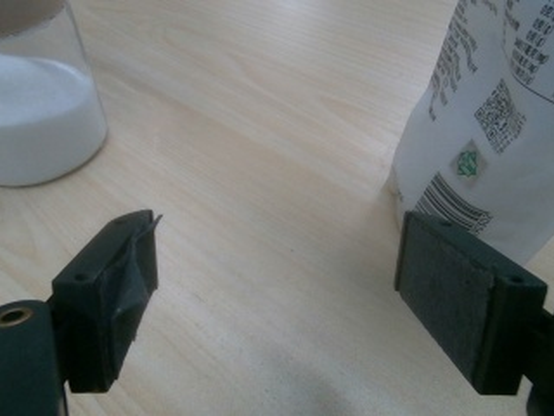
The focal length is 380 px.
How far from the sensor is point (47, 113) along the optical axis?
6.41 inches

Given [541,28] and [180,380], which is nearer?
[541,28]

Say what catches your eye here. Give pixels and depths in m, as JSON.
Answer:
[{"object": "jar", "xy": [6, 104], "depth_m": 0.151}, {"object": "white pouch", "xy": [518, 113], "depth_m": 0.110}]

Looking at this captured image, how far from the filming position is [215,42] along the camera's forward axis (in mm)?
293

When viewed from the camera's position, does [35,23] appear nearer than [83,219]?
Yes

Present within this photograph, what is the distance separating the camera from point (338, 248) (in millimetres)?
172

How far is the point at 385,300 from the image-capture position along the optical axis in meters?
0.157

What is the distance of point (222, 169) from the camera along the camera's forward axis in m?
0.201

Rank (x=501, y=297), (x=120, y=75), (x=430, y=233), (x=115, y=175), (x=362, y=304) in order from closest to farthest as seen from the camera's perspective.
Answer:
(x=501, y=297)
(x=430, y=233)
(x=362, y=304)
(x=115, y=175)
(x=120, y=75)

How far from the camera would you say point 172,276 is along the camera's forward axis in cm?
15.7

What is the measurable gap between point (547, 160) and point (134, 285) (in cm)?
11.2

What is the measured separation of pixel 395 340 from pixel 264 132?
13.2 cm

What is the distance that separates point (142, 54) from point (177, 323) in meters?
0.219

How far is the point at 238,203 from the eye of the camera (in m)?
0.186

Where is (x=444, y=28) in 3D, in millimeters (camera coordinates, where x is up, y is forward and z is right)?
(149, 324, 138)

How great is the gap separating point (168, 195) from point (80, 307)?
0.420 ft

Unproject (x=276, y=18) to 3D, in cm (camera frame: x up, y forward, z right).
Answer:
(16.4, 32.5, -0.1)

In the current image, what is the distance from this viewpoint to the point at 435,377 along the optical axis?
5.42 inches
